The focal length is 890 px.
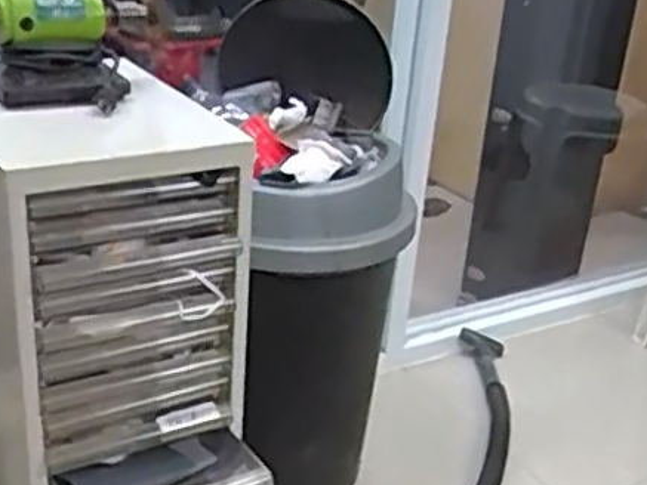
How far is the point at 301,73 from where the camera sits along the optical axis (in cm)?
139.9

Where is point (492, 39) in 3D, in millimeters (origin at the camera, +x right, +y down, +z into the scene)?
(459, -554, 2452)

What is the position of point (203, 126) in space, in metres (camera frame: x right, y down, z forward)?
(-0.152, -0.147, 1.126)

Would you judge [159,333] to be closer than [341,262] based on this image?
Yes

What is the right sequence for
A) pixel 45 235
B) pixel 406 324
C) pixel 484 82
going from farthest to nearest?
pixel 484 82 > pixel 406 324 > pixel 45 235

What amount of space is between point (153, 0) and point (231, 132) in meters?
0.206

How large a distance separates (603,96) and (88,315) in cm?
163.7

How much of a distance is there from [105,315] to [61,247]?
0.100 metres

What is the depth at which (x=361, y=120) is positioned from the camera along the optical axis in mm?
1395

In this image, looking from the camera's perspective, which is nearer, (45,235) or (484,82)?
(45,235)

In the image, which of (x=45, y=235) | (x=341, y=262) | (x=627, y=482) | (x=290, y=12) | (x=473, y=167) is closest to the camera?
(x=45, y=235)

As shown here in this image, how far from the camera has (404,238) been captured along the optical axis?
4.394 ft

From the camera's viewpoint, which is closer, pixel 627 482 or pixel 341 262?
pixel 341 262

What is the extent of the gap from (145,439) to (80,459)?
0.082m

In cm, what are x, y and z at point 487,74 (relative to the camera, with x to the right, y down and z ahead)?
(45.0, -46.1, 247.2)

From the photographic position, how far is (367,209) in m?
1.222

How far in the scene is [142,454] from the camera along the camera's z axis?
1.099 m

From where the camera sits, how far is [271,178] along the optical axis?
1.211m

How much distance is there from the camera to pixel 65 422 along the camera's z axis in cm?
104.9

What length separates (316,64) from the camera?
137.8cm

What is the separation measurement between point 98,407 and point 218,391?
0.154 meters

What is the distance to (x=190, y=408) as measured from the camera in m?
1.108

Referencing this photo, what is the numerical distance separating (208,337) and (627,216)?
2.072 m
